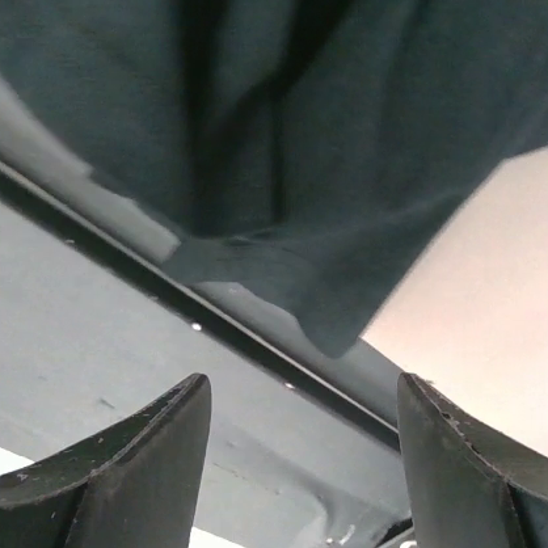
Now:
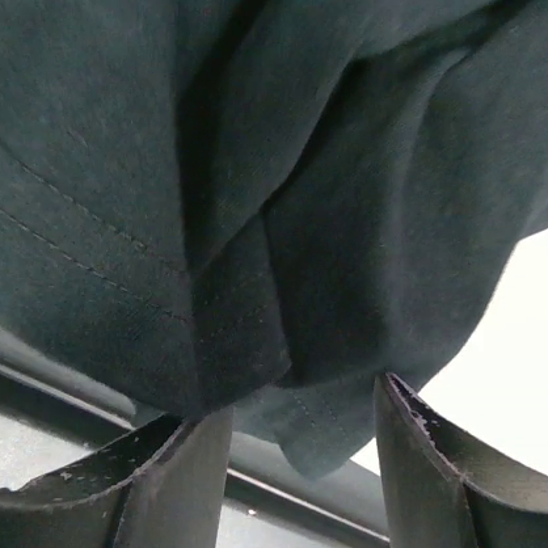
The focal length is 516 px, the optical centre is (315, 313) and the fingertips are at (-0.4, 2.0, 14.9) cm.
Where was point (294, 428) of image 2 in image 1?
[303, 302]
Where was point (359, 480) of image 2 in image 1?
[376, 365]
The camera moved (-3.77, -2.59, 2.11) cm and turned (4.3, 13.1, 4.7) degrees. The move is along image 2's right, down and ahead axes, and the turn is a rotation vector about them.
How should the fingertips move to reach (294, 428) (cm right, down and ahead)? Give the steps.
Same point in image 1: (303, 302)
Lens distortion: small
Corrected for the turn = (303, 302) rotated by (-4.3, -13.1, -4.7) degrees = (183, 347)
Shift in x = 183 - 294 = -111 px
Pixels from centre = 183 - 315 = -132 px
Depth = (focal length × move right - pixels from centre × move ahead) / shift = (516 × (-3.77) - (-132) × 2.11) / (-111) = (-1945.32 - (-278.52)) / (-111) = -1666.8 / (-111) = 15.0 cm
Right of the camera = (x - centre x) × depth / focal length = (294 - 315) × 15.0 / 516 = -0.6 cm
Down from the camera = (y - centre y) × depth / focal length = (428 - 313) × 15.0 / 516 = 3.3 cm
Offset = (right, down, depth) - fingertips = (-0.6, 3.3, 15.0) - (-0.4, 2.0, 14.9) = (-0.2, 1.3, 0.1) cm
Would closing now pinch that exact spot? yes
